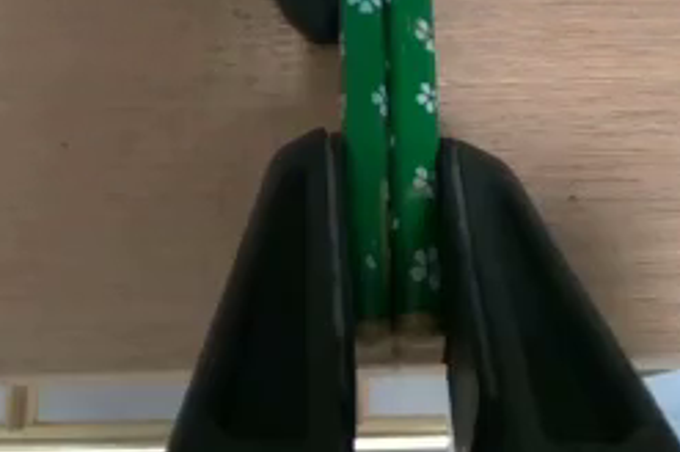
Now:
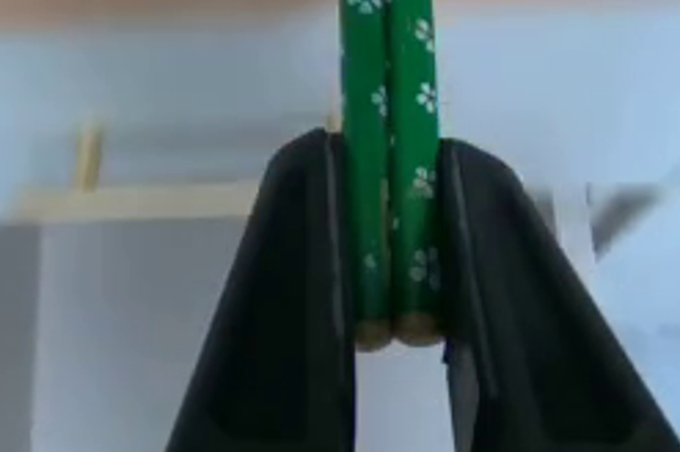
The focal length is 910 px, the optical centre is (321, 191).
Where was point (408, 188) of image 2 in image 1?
on the gripper
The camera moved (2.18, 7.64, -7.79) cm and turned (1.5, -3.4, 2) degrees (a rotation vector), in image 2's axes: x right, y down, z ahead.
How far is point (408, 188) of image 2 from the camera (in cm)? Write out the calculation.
Match in image 1: it moves with the camera, so can't triangulate
Depth: about 12.7 cm
